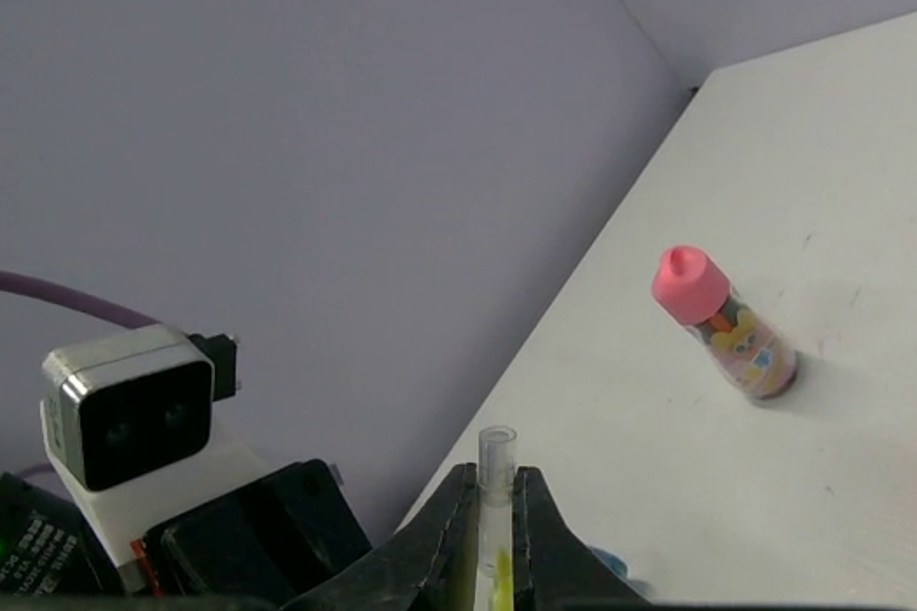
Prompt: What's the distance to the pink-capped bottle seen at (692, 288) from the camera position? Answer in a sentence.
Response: The z-distance from the camera to the pink-capped bottle seen at (692, 288) is 41.9 cm.

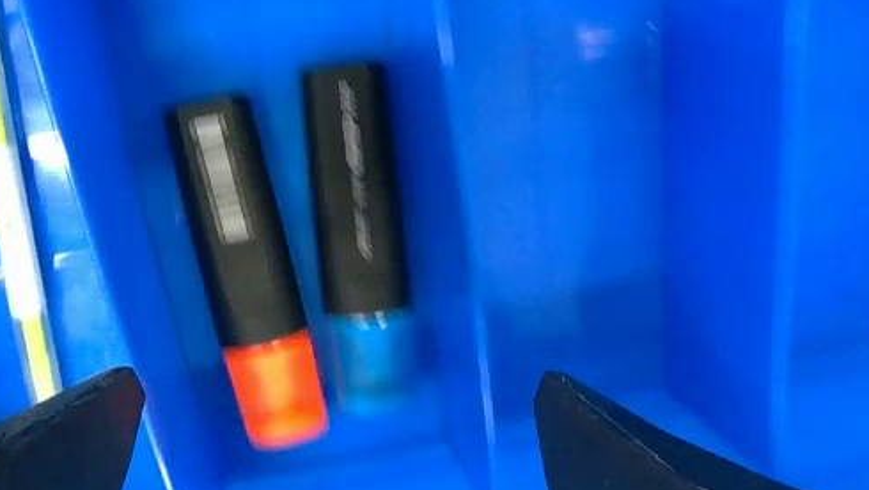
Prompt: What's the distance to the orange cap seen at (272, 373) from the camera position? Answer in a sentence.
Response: The z-distance from the camera to the orange cap seen at (272, 373) is 19.8 cm.

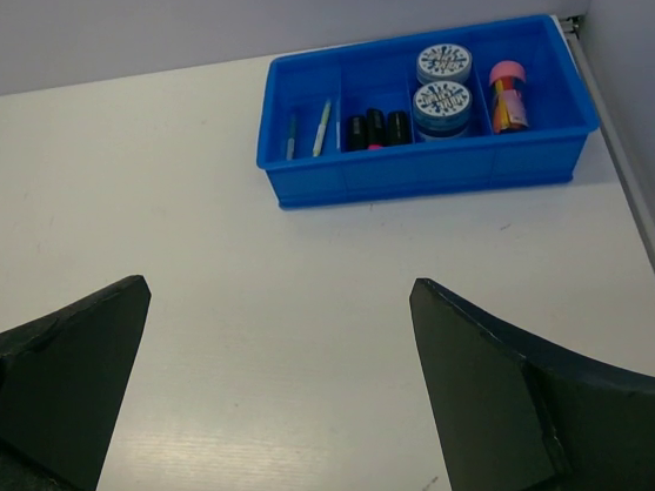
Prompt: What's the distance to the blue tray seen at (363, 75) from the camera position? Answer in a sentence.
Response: The z-distance from the camera to the blue tray seen at (363, 75) is 62.0 cm.

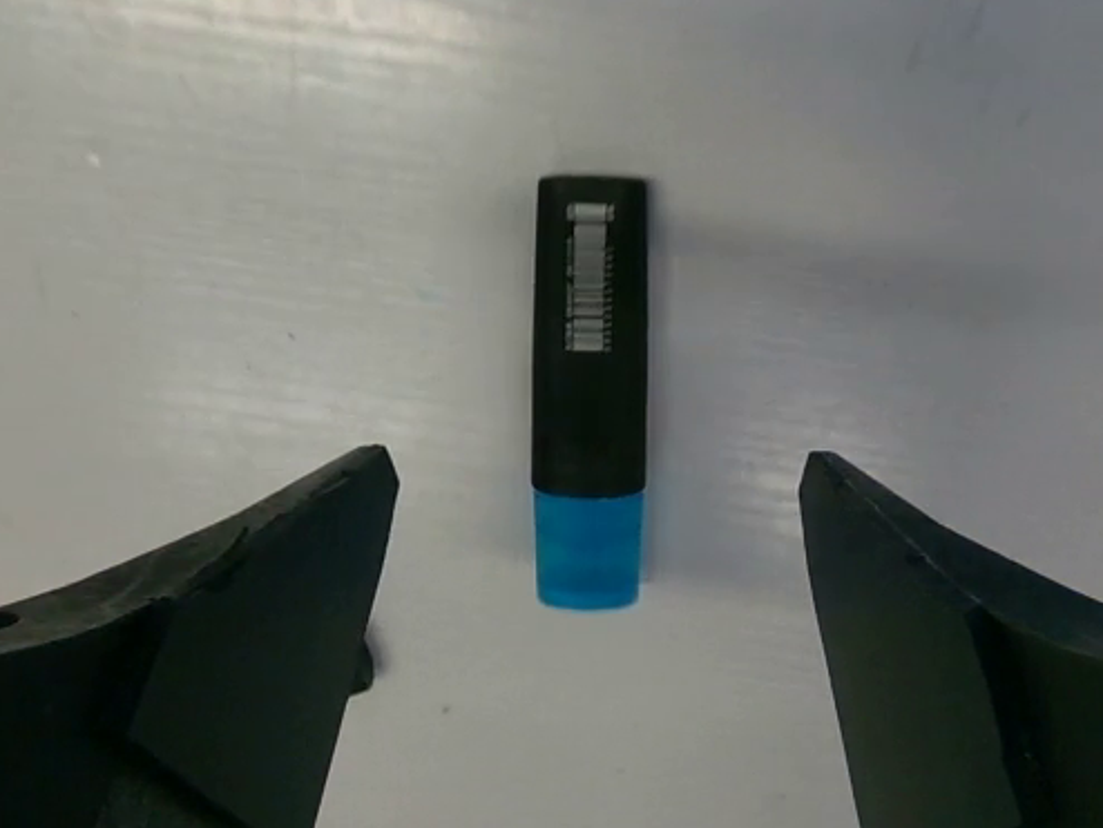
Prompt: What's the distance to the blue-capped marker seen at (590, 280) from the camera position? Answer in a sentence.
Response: The z-distance from the camera to the blue-capped marker seen at (590, 280) is 19.3 cm.

